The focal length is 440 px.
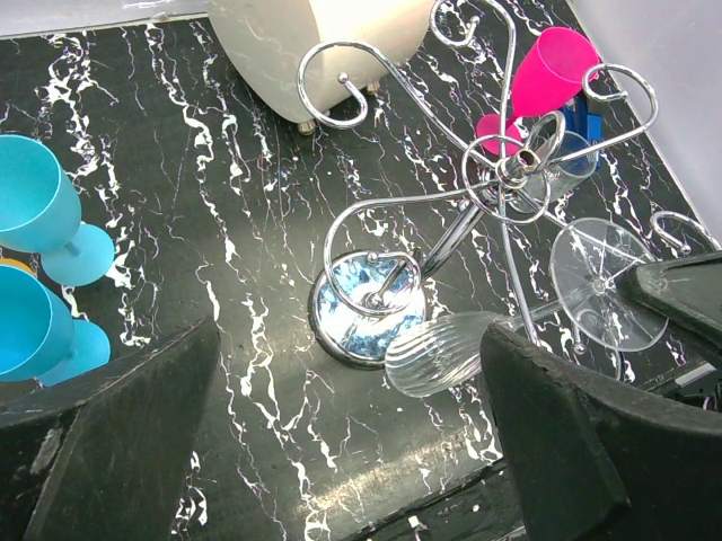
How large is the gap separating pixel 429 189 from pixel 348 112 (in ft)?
0.529

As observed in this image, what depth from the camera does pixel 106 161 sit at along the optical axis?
1.748ft

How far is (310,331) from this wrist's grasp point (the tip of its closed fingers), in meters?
0.378

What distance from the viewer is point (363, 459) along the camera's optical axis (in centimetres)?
49.0

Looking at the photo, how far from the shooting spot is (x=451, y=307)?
56.9 centimetres

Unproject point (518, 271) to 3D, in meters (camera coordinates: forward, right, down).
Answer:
(0.607, 0.228, -0.004)

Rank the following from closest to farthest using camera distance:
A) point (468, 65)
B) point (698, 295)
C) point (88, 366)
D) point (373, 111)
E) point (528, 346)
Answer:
point (528, 346)
point (698, 295)
point (88, 366)
point (373, 111)
point (468, 65)

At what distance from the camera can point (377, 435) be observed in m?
0.501

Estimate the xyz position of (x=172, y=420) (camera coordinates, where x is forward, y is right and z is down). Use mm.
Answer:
(112, -46, 38)

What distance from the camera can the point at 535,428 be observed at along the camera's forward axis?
0.342ft

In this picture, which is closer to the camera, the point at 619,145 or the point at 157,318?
the point at 157,318

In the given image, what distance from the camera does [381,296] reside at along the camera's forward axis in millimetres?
507

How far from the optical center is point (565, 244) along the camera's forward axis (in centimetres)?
18.5

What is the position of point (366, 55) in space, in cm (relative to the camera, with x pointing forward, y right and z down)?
(47.5, 1.4, -23.5)

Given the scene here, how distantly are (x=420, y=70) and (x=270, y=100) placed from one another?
0.256 meters

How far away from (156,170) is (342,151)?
0.241 m

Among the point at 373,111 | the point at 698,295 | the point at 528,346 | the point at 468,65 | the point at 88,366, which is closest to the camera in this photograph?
the point at 528,346

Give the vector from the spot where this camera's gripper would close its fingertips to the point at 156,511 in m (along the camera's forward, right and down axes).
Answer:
(-0.046, -0.045, 0.038)

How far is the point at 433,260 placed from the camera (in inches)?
11.56

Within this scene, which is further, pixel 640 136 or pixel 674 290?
pixel 640 136

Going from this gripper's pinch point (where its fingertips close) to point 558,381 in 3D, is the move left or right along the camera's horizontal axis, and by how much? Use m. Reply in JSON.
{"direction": "right", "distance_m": 0.046}

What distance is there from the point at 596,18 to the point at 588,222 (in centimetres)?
86.0

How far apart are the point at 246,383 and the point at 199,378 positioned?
375 mm

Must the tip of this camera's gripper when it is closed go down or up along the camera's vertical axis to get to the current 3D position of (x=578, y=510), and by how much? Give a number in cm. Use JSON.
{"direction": "down", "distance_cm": 2.7}

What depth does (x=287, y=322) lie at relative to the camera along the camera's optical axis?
0.519 m

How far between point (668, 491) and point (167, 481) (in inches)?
4.14
